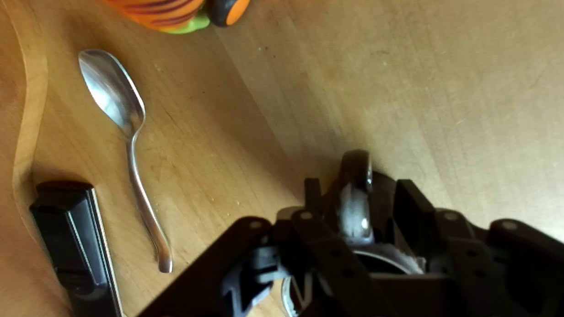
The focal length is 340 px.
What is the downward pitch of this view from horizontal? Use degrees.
60°

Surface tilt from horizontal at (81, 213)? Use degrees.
75°

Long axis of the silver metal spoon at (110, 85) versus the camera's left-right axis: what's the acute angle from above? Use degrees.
87°

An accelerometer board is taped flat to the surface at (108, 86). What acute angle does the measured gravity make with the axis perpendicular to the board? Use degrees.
11°

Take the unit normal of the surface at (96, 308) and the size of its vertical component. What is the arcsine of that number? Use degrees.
81°

